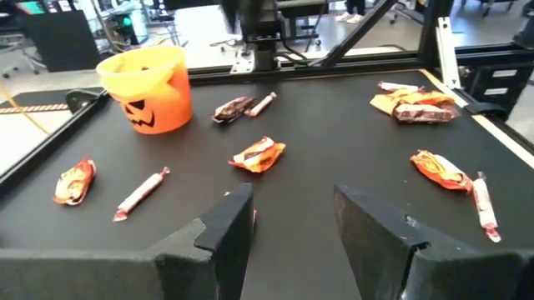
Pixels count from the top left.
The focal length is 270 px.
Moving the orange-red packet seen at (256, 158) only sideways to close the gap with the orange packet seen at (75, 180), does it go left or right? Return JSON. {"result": "left"}
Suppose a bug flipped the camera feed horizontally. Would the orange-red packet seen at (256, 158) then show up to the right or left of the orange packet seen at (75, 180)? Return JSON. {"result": "left"}
